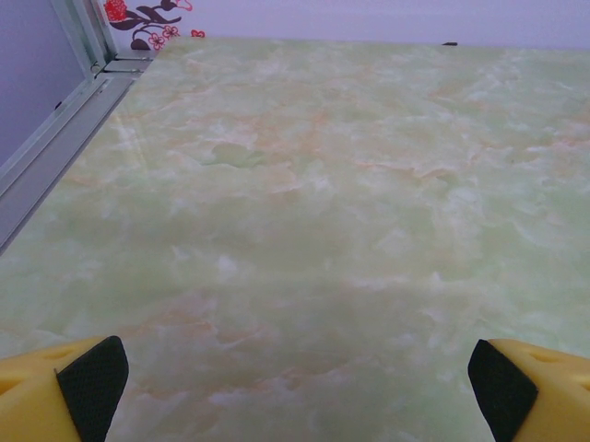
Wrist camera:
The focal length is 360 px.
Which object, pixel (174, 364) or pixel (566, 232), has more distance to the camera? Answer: Pixel (566, 232).
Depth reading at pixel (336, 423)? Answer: 0.151 metres.
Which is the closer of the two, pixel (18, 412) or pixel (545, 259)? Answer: Pixel (18, 412).
